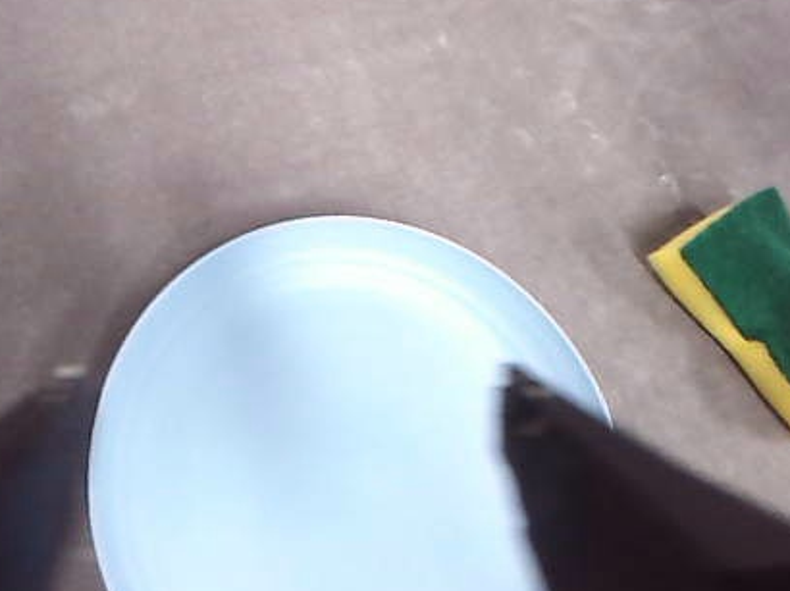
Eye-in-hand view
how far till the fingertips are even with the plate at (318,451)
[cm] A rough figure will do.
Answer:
roughly 18 centimetres
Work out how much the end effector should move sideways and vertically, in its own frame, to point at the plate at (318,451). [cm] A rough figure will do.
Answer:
right 1 centimetre; down 13 centimetres
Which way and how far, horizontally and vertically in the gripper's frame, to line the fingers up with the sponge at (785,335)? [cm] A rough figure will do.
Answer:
right 21 centimetres; down 11 centimetres
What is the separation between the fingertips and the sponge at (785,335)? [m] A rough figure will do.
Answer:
roughly 0.33 metres
